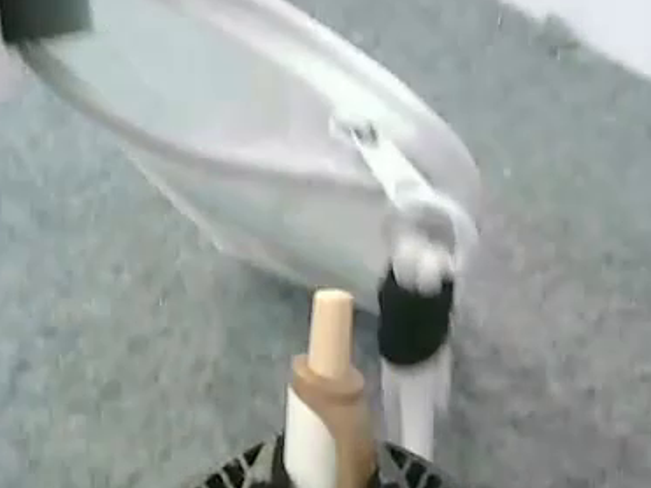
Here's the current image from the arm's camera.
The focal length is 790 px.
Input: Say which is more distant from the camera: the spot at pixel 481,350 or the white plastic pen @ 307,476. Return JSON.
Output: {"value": "spot at pixel 481,350"}
